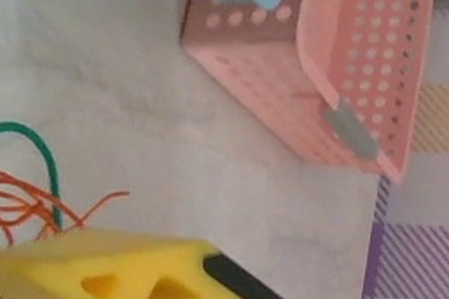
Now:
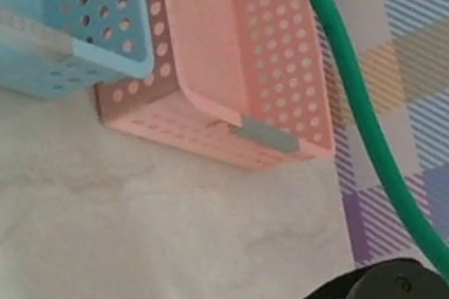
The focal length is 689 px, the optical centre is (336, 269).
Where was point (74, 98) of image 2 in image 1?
[163, 3]
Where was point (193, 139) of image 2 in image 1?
[269, 103]
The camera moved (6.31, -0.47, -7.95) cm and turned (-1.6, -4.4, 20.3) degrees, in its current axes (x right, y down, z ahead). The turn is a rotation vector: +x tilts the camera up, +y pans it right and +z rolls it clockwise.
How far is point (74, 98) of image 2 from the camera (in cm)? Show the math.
In image 1: (163, 3)
Lens distortion: small
With the camera's turn undone = (163, 3) rotated by (1.6, 4.4, -20.3) degrees = (132, 54)
Disparity in x = 132 - 74 = 58 px
Pixels from centre = 132 - 336 = -204 px
Depth = (focal length * move right - pixels from centre * move ahead) / disparity = (689 * 6.31 - (-204) * (-7.95)) / 58 = (4347.59 - 1621.8) / 58 = 2725.79 / 58 = 47.0 cm
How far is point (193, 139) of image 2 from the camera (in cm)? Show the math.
In image 1: (269, 103)
Lens distortion: small
With the camera's turn undone = (269, 103) rotated by (1.6, 4.4, -20.3) degrees = (264, 109)
Disparity in x = 264 - 193 = 71 px
Pixels from centre = 264 - 336 = -72 px
Depth = (focal length * move right - pixels from centre * move ahead) / disparity = (689 * 6.31 - (-72) * (-7.95)) / 71 = (4347.59 - 572.4) / 71 = 3775.19 / 71 = 53.2 cm
